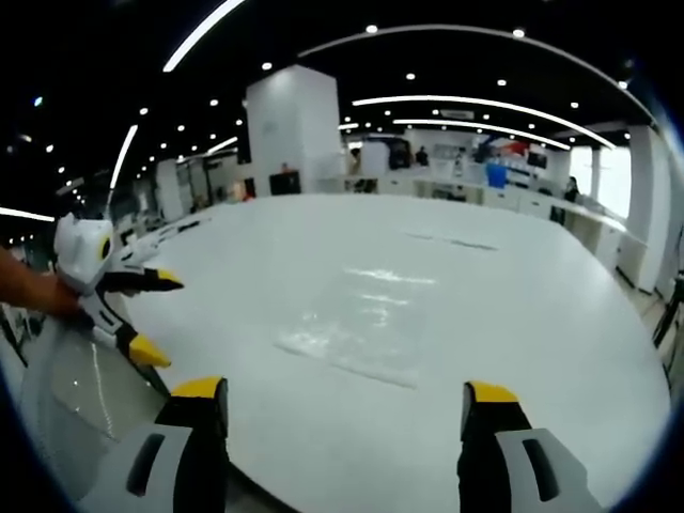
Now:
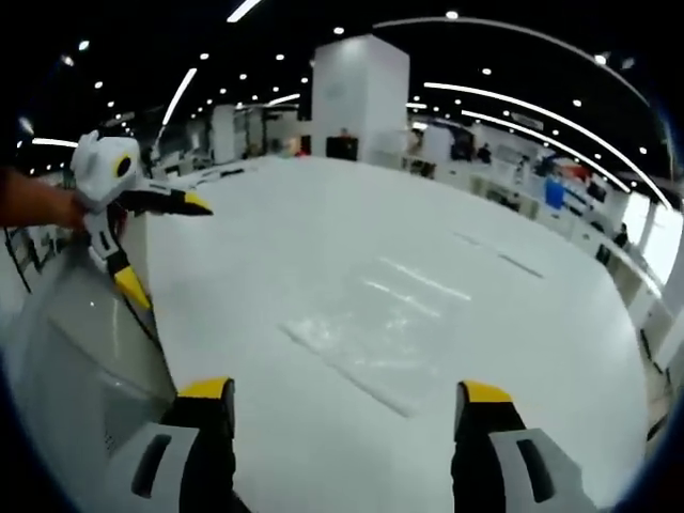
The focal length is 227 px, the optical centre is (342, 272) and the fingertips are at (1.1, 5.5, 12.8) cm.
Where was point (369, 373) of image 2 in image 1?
[362, 362]
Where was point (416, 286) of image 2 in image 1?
[384, 285]
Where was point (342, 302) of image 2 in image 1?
[322, 312]
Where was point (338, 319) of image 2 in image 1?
[322, 326]
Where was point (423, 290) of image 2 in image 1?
[392, 286]
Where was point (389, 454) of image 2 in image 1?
[396, 425]
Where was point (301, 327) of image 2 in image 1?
[292, 340]
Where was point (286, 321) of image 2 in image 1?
[277, 338]
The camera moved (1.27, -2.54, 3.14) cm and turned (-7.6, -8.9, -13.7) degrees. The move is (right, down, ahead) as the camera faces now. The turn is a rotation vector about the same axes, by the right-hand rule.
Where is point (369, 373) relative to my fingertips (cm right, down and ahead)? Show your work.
Same point in image 1: (362, 362)
Lens distortion: too large to triangulate
Depth ~ 20.0 cm
Right of the camera ~ 2.6 cm
Down from the camera ~ 9.7 cm
From the fingertips = (right, down, depth) - fingertips = (2.6, 9.7, 20.0) - (1.1, 5.5, 12.8) = (1.5, 4.2, 7.2) cm
Between the fingers? no
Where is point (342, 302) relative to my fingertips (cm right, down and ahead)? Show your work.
Same point in image 1: (322, 312)
Lens distortion: small
Without the rotation = (322, 312) rotated by (7.6, 8.9, 13.7) degrees = (352, 280)
Parallax in y = 280 - 302 = -22 px
Pixels from centre = 280 - 272 = 8 px
Depth = (focal length * move down - pixels from centre * move ahead) / parallax = (227 * (-2.54) - 8 * 3.14) / (-22) = (-576.58 - 25.12) / (-22) = -601.7 / (-22) = 27.4 cm
Right of the camera = (x - centre x) * depth / focal length = (342 - 342) * 27.4 / 227 = 0.0 cm
Down from the camera = (y - centre y) * depth / focal length = (302 - 272) * 27.4 / 227 = 3.6 cm
From the fingertips = (right, down, depth) - fingertips = (0.0, 3.6, 27.4) - (1.1, 5.5, 12.8) = (-1.1, -1.9, 14.6) cm
Between the fingers? no
